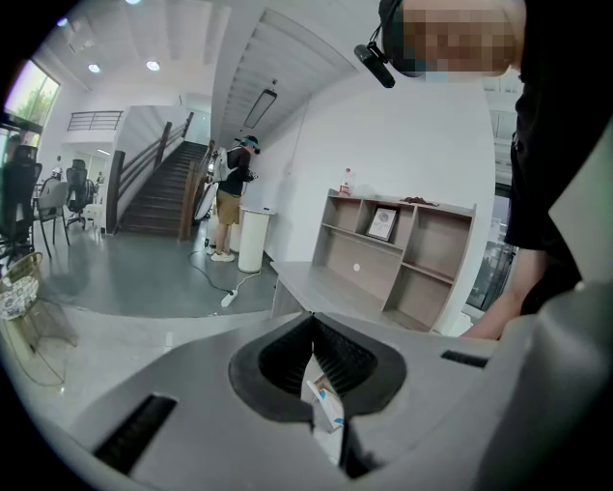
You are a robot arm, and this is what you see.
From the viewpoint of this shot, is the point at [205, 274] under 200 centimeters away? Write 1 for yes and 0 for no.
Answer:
1
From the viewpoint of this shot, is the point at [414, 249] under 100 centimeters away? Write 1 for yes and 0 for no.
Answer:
1
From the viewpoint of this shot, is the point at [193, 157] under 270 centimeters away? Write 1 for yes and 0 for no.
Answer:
0
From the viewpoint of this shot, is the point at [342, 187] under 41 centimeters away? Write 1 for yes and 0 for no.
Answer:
0
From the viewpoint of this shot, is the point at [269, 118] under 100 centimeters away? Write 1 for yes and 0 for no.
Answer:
0
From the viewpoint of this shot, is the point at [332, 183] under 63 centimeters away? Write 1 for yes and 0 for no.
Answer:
0
